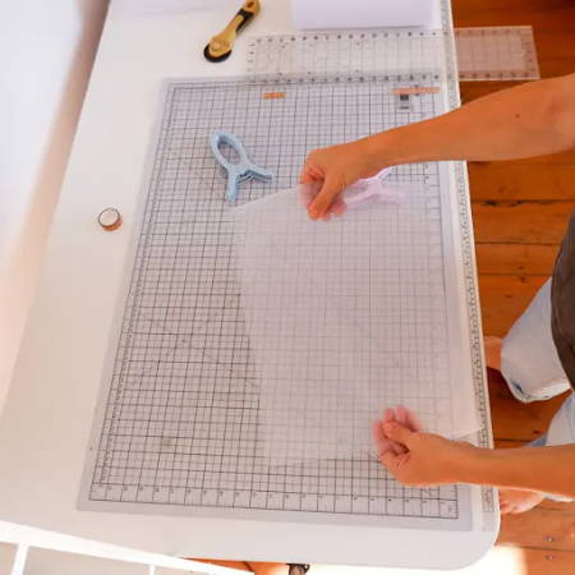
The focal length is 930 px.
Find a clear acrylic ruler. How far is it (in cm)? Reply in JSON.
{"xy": [399, 51], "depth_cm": 188.0}
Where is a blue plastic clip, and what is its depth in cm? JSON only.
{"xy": [237, 168], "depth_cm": 177.9}
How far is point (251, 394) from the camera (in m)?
1.617
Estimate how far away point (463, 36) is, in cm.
200.6
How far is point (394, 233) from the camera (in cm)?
171.1
